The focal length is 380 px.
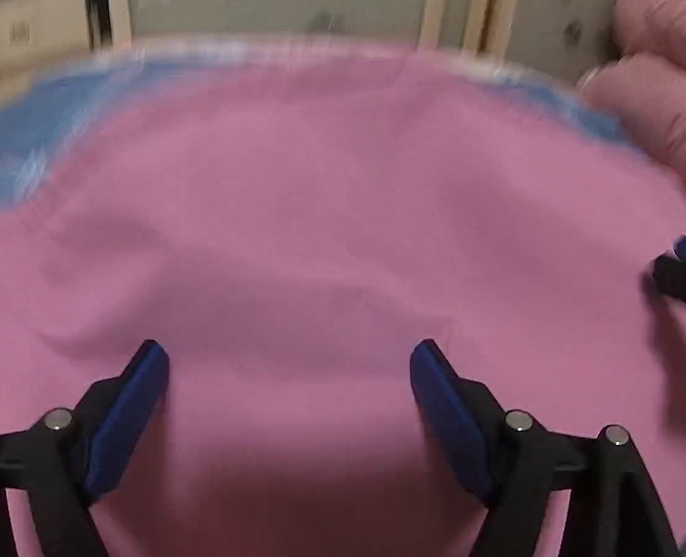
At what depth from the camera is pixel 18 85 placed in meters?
0.67

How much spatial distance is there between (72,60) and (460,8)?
104.0 centimetres

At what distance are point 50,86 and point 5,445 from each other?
0.68 meters

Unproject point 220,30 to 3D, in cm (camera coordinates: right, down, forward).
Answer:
(-27.4, -59.1, 73.2)

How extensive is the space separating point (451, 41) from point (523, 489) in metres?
1.08

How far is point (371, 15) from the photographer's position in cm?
76.9

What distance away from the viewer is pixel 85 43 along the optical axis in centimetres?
65.7

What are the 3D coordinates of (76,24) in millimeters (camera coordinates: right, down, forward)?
(-640, -630, 609)

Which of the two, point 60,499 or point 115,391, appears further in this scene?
point 115,391

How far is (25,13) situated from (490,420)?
1177mm

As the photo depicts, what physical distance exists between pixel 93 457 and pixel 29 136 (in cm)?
47.2

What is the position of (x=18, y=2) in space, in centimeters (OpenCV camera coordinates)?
(-80.5, -70.7, 49.8)

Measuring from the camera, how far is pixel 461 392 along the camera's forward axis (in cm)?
9.1

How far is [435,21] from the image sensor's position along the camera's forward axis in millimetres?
795

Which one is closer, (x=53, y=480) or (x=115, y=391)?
(x=53, y=480)

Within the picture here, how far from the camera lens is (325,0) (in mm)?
724

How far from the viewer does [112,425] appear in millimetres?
69

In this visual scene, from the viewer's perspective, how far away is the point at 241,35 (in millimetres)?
757

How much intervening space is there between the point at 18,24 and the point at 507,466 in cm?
120.4

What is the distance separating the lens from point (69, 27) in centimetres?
60.6
